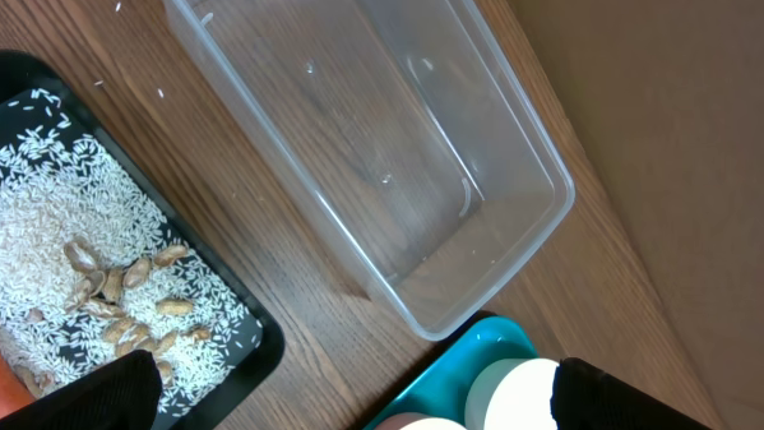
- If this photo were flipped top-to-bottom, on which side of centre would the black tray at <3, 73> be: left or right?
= left
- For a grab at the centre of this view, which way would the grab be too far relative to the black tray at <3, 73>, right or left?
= right
